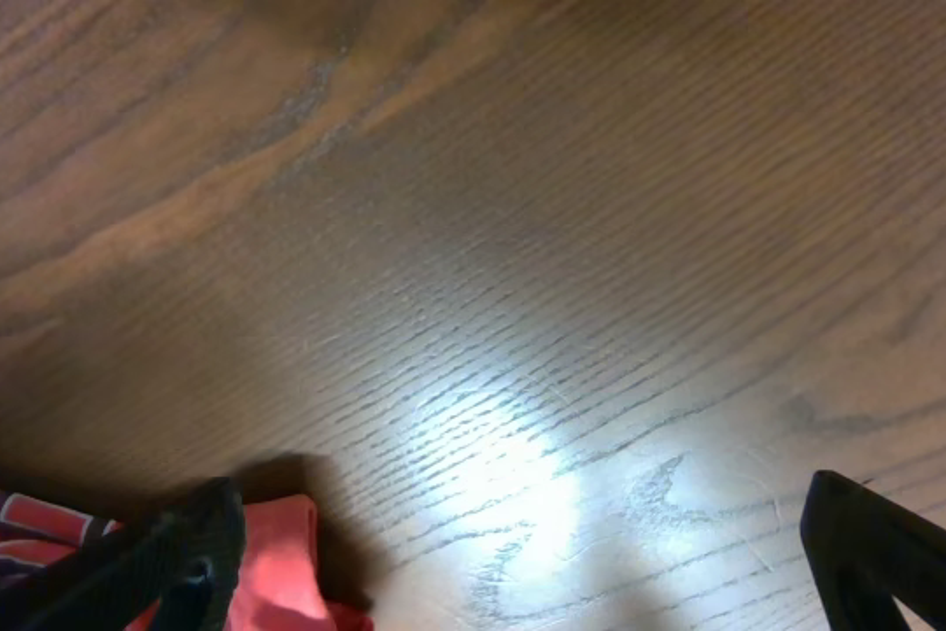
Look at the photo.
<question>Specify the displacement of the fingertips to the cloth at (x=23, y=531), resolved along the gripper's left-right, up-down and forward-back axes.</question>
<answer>Left by 219 millimeters, down by 120 millimeters and forward by 113 millimeters</answer>
